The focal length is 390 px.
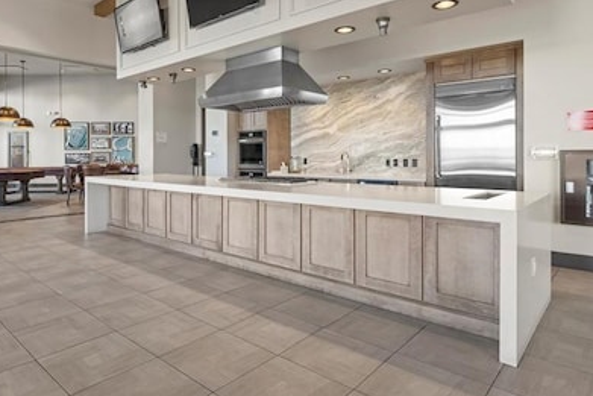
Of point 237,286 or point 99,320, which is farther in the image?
point 237,286

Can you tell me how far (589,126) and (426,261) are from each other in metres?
2.45

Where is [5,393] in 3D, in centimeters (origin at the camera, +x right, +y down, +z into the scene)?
(-136, 90, 179)

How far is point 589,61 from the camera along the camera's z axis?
12.5 feet

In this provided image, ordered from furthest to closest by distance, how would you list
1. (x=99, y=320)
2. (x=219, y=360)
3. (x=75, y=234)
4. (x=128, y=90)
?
(x=128, y=90)
(x=75, y=234)
(x=99, y=320)
(x=219, y=360)

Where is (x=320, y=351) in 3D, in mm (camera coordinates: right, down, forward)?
(116, 844, 2344)

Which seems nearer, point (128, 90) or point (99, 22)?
point (99, 22)

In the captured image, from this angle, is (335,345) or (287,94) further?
(287,94)

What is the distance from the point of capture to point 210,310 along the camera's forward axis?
2846 mm

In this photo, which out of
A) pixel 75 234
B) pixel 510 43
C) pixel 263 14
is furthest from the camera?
pixel 75 234

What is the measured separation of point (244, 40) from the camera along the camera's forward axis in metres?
3.46

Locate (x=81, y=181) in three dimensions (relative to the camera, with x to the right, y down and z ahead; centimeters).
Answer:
(-517, -42, 877)

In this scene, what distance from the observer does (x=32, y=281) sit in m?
3.29

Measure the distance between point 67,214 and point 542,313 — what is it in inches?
283

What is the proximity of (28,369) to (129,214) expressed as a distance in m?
3.22

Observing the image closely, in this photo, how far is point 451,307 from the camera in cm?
273

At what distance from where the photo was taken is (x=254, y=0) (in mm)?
3212

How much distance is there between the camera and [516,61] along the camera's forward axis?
427 centimetres

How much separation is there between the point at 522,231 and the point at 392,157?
11.6ft

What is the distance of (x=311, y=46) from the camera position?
12.1ft

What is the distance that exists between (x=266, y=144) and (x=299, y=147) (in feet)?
1.97

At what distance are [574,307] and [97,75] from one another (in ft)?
42.6

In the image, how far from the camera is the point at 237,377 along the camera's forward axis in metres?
2.04
